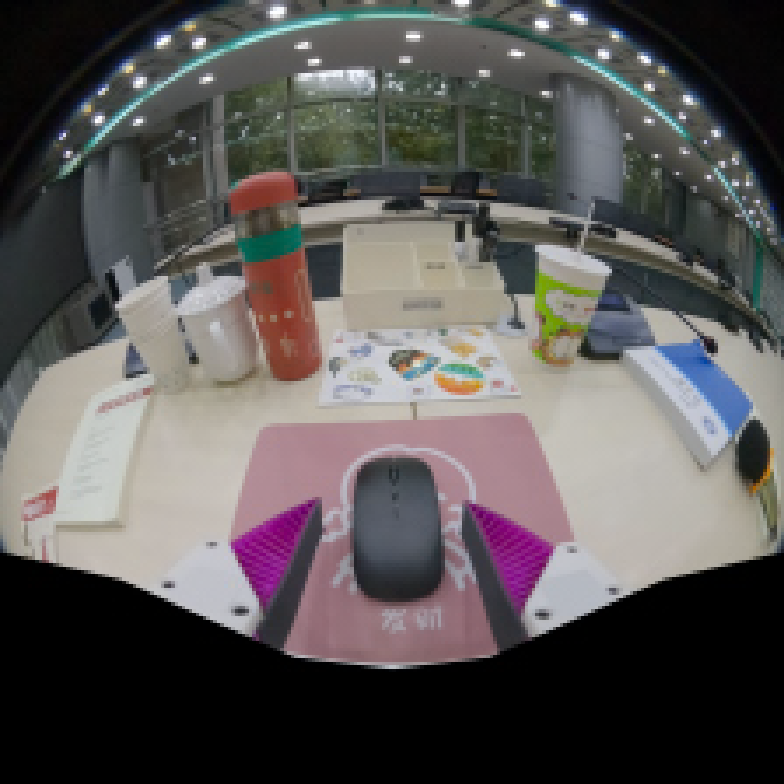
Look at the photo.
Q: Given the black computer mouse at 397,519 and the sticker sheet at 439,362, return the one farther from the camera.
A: the sticker sheet
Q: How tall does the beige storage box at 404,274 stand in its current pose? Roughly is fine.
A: about 114 mm
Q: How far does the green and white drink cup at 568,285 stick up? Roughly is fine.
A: about 133 mm
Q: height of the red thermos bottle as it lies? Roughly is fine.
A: about 216 mm
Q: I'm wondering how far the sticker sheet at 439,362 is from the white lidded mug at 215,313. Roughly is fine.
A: about 252 mm
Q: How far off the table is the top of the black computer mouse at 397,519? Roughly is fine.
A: about 28 mm
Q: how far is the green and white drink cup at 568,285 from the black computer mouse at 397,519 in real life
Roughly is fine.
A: about 268 mm
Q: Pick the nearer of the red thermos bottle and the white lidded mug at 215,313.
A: the red thermos bottle
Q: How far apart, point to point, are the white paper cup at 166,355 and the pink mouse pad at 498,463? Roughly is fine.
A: about 382 mm
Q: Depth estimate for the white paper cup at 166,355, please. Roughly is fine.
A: about 294 mm
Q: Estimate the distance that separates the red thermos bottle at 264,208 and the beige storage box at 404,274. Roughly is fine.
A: about 233 mm
